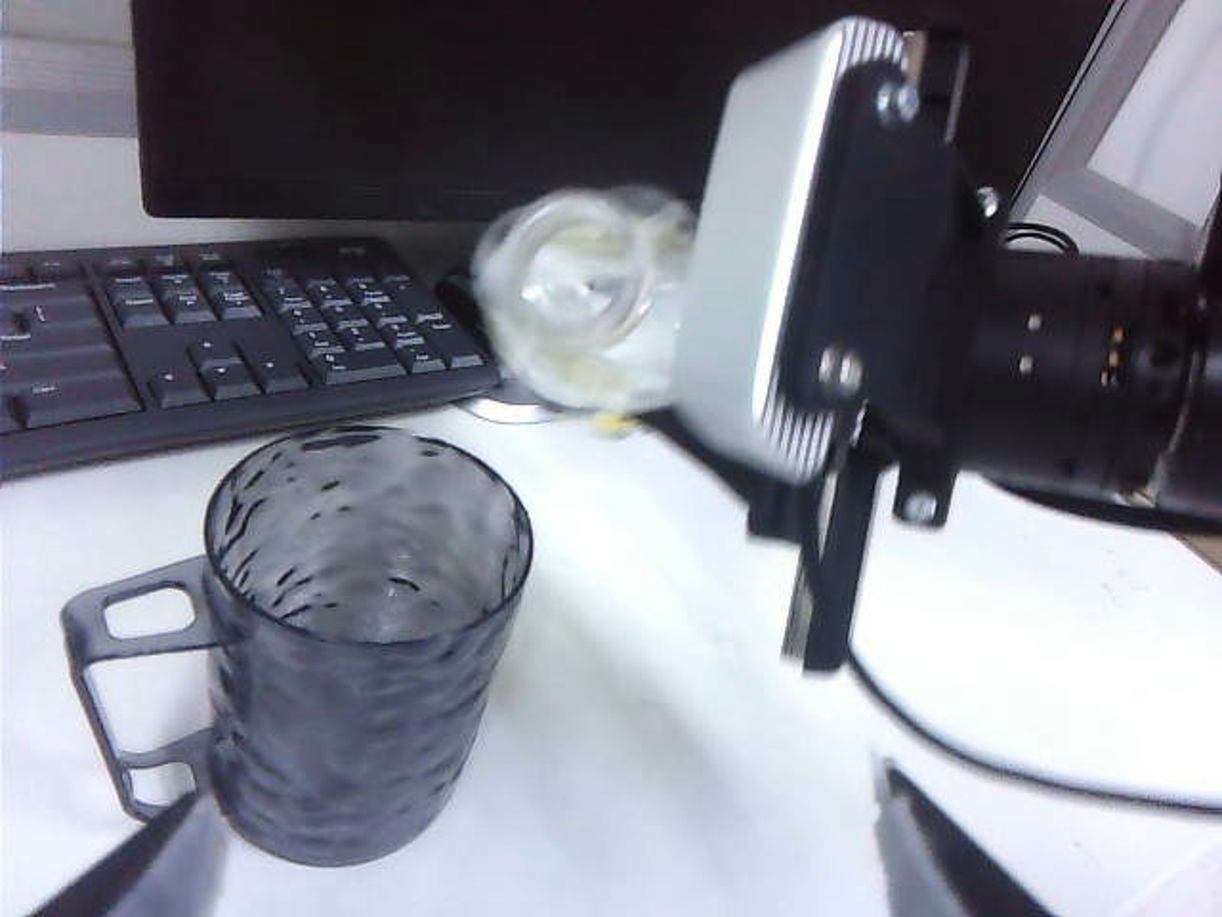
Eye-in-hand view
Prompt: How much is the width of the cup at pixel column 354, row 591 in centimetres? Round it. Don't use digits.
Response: eight centimetres

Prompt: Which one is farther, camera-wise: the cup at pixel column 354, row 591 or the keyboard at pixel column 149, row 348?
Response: the keyboard

